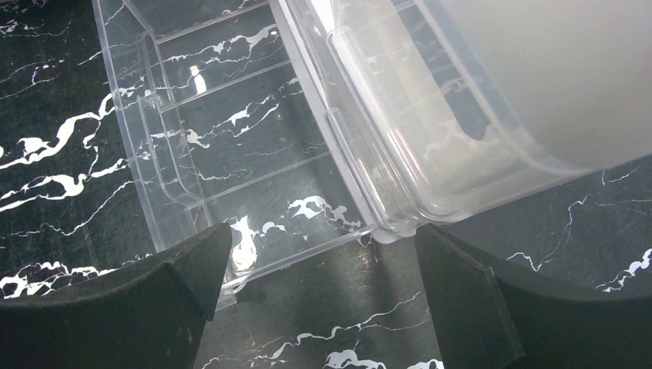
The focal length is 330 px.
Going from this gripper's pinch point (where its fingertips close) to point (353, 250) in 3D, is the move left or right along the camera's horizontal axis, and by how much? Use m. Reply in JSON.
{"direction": "right", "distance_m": 0.021}

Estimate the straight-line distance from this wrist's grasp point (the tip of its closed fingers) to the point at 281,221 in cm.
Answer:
10.0

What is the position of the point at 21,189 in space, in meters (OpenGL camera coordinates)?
(-0.234, -0.001, -0.253)

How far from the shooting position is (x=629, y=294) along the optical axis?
0.749ft

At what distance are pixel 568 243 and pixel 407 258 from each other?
11.7 centimetres

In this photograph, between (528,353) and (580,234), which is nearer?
(528,353)

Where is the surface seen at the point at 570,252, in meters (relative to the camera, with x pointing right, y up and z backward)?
(0.174, -0.046, -0.235)

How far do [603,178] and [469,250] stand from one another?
0.708 feet

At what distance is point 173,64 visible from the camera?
274 millimetres

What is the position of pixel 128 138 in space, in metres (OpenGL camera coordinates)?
(-0.157, 0.039, -0.261)

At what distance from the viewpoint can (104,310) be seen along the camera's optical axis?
65 mm

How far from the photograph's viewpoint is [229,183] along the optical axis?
251mm

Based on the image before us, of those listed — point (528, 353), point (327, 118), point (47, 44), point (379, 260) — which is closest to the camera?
point (528, 353)

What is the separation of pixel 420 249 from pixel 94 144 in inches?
10.21

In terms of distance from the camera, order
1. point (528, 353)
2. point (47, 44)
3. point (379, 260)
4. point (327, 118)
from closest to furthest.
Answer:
point (528, 353) → point (379, 260) → point (327, 118) → point (47, 44)

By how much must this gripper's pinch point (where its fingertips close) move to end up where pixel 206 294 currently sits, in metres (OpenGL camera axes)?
(-0.041, -0.019, 0.030)

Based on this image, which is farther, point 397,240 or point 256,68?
point 256,68

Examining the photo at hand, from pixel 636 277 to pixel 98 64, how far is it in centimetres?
44.3

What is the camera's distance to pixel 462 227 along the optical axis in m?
0.241

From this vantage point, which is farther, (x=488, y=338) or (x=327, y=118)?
(x=327, y=118)

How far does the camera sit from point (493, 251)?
0.237m

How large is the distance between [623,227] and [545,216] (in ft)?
0.183

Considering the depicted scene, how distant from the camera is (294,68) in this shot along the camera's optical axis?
27.1cm

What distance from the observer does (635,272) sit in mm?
231

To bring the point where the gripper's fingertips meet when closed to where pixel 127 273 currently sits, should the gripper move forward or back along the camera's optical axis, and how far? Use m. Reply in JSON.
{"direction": "back", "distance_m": 0.061}

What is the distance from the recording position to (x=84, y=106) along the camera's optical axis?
26.8 centimetres

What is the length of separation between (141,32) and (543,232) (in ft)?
1.177
